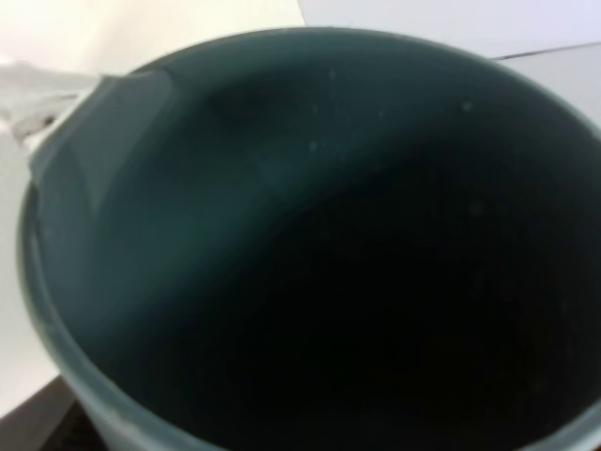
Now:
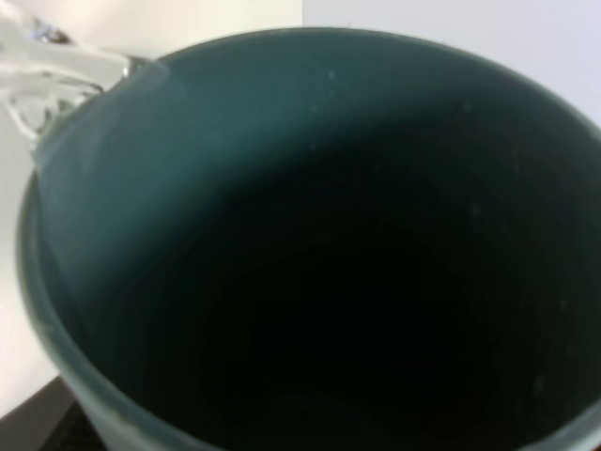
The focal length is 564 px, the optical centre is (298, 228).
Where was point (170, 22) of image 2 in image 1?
[154, 41]
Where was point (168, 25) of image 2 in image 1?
[154, 45]
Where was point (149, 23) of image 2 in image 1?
[134, 50]
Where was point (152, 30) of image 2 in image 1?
[140, 56]
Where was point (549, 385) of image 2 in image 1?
on the gripper
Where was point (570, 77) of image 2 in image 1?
out of view
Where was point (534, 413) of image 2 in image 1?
on the gripper
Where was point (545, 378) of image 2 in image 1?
on the gripper
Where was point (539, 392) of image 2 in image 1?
on the gripper
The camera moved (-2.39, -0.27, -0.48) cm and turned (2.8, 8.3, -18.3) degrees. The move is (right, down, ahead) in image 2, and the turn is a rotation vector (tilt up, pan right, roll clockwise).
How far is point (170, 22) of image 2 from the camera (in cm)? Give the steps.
Match in image 1: (154, 41)
Lens distortion: small
Corrected for the turn = (154, 41) rotated by (-2.8, -8.3, 18.3) degrees = (133, 14)
Parallax in x = 133 - 170 = -37 px
Pixels from centre = 133 - 298 = -165 px
Depth = (focal length × move right - pixels from centre × move ahead) / parallax = (564 × (-2.39) - (-165) × (-0.48)) / (-37) = (-1347.96 - 79.2) / (-37) = -1427.16 / (-37) = 38.6 cm
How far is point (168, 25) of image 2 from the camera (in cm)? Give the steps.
Match in image 1: (154, 45)
Lens distortion: small
Corrected for the turn = (154, 45) rotated by (-2.8, -8.3, 18.3) degrees = (131, 18)
Parallax in x = 131 - 168 = -37 px
Pixels from centre = 131 - 298 = -167 px
Depth = (focal length × move right - pixels from centre × move ahead) / parallax = (564 × (-2.39) - (-167) × (-0.48)) / (-37) = (-1347.96 - 80.16) / (-37) = -1428.12 / (-37) = 38.6 cm
